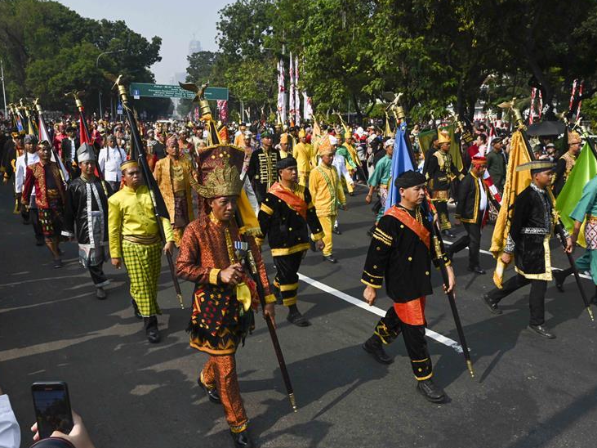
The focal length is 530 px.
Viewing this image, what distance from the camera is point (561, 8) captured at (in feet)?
61.4

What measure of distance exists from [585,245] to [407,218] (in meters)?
4.01

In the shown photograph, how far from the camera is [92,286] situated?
8070mm

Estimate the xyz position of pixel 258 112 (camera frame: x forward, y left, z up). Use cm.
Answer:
(6525, 483, 1353)

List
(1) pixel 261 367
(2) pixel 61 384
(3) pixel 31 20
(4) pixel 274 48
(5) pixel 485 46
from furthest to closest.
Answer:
(3) pixel 31 20, (4) pixel 274 48, (5) pixel 485 46, (1) pixel 261 367, (2) pixel 61 384

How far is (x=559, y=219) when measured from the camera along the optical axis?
23.2 ft

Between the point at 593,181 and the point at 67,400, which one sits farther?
the point at 593,181

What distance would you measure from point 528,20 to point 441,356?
17609mm

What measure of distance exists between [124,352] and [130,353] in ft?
0.23

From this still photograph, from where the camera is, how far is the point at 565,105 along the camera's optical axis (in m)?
47.9

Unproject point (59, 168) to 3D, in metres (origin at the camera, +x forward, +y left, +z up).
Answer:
(9.63, 4.21, 0.99)

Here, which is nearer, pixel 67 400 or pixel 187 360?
pixel 67 400

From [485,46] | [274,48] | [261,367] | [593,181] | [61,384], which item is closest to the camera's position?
[61,384]

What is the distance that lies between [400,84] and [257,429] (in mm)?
20267

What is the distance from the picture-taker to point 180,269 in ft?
12.9

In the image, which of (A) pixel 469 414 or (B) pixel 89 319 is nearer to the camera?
(A) pixel 469 414

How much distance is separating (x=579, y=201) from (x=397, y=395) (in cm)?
396

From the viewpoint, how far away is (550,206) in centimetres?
603

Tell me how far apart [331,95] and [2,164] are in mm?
15527

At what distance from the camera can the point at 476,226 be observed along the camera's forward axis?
329 inches

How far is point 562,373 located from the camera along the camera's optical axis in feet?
16.5

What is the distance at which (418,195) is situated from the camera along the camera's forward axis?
4.66 metres

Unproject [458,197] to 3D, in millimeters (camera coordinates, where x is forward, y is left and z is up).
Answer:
(8510, -2579, 428)
